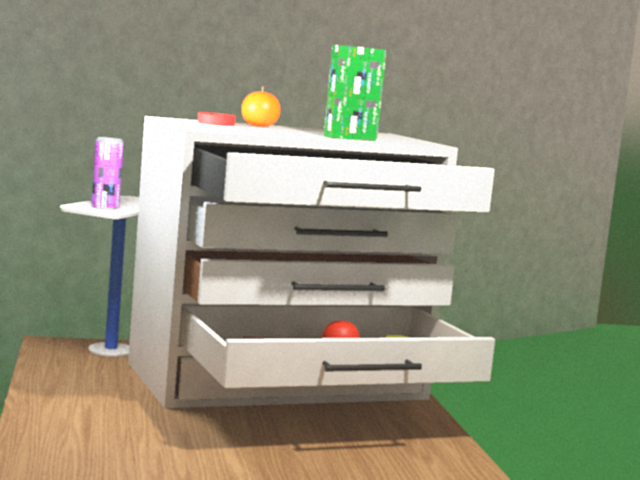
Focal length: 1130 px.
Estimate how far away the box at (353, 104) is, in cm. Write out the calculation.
True span: about 16.4 cm
Opposite edges: (350, 139), (359, 47)
Span in the image = sqrt((359 - 350)^2 + (139 - 47)^2) = 92 px
Distance from the camera = focal length * true span / span in the image = 1130 * 16.4 / 92 = 201.4 cm
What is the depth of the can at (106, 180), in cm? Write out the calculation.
True span: about 13.5 cm
Opposite edges: (105, 209), (109, 138)
Span in the image = sqrt((109 - 105)^2 + (209 - 138)^2) = 71 px
Distance from the camera = focal length * true span / span in the image = 1130 * 13.5 / 71 = 214.9 cm
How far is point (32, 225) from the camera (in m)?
4.550
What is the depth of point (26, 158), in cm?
448.1
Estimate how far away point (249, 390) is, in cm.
201.3
